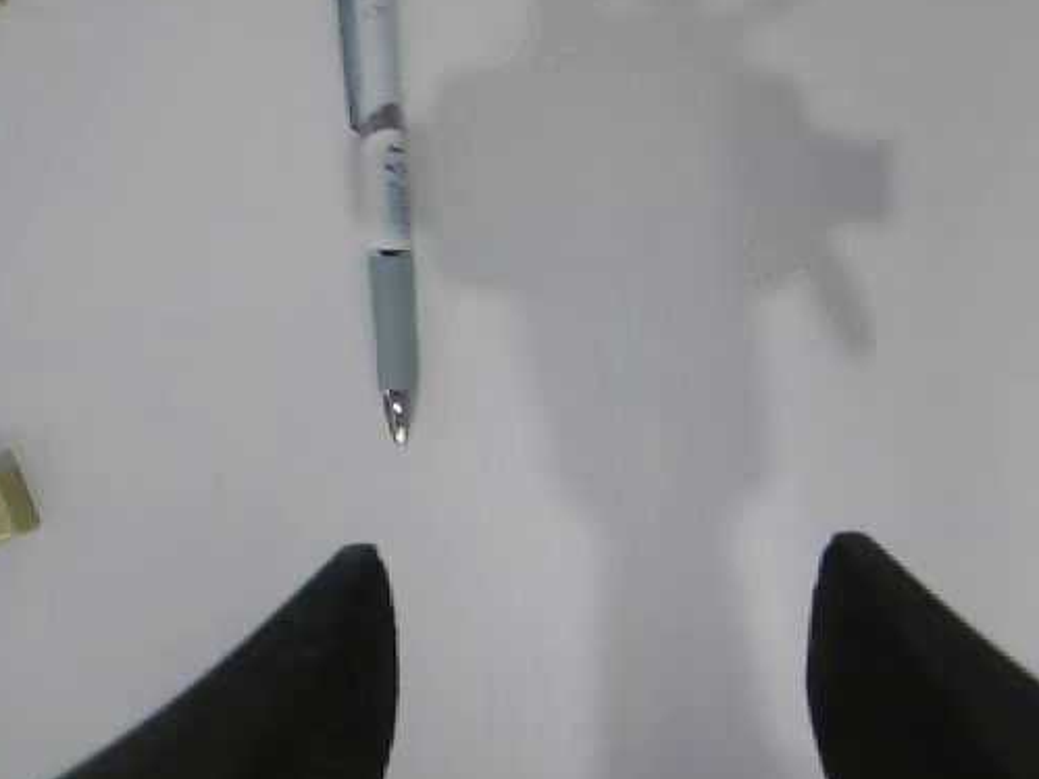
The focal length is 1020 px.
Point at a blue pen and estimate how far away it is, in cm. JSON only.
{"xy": [377, 190], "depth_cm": 28.1}
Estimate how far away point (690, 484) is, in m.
0.289
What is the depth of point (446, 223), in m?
0.288
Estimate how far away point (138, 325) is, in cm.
29.6
